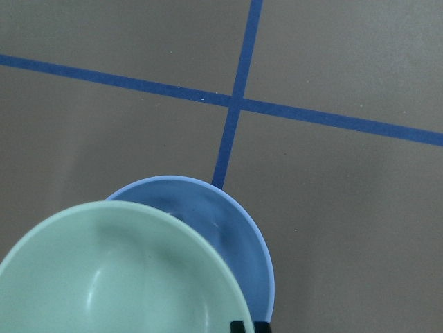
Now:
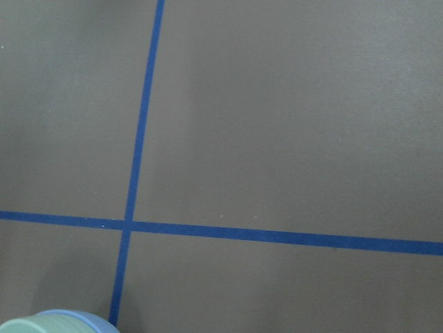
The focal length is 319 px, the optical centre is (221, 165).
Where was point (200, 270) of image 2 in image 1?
[328, 163]
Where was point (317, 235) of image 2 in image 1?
out of view
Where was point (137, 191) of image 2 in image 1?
[252, 62]
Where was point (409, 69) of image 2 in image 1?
out of view
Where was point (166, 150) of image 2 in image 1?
[296, 19]
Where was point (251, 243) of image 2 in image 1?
[396, 140]
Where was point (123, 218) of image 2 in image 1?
[231, 94]
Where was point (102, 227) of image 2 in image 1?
[201, 100]
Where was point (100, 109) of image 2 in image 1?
out of view
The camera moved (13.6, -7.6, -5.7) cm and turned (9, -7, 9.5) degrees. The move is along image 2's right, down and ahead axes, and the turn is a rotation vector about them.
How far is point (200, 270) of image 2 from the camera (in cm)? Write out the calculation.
Same point in image 1: (328, 163)
Lens distortion: small
With the camera's turn undone = (328, 163) rotated by (-9, 7, -9.5) degrees = (377, 192)
Shift in x = 377 - 200 = 177 px
Pixels from centre = 377 - 221 = 156 px
Depth = (focal length · move right - pixels from centre · move ahead) / shift = (319 · 13.6 - 156 · (-5.7)) / 177 = (4338.4 - (-889.2)) / 177 = 5227.6 / 177 = 29.5 cm
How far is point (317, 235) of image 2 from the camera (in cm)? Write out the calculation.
Same point in image 1: out of view, so can't triangulate
Estimated depth ≈ 27.4 cm
